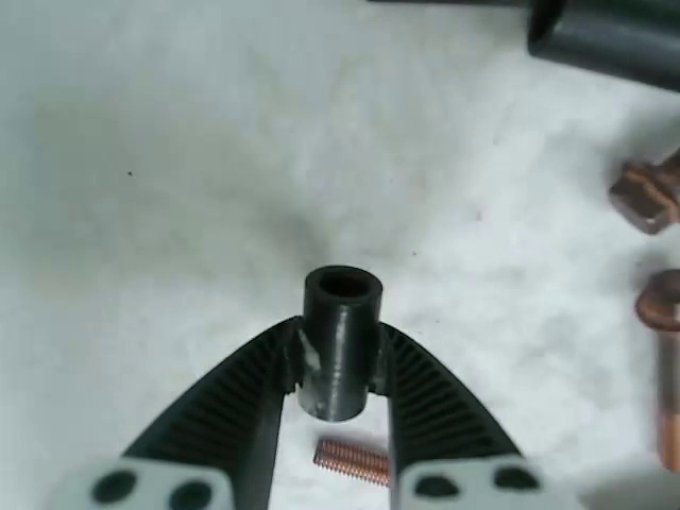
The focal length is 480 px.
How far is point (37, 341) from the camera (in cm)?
14.5
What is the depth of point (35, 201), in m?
0.124
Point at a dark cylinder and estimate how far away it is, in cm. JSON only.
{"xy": [606, 37], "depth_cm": 8.4}
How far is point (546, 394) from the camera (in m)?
0.141
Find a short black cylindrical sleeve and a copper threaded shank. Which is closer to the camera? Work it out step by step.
Short black cylindrical sleeve: pixel (340, 308), depth ~ 10.2 cm
Copper threaded shank: pixel (351, 458), depth ~ 15.4 cm
Depths: 10.2 < 15.4
Answer: short black cylindrical sleeve
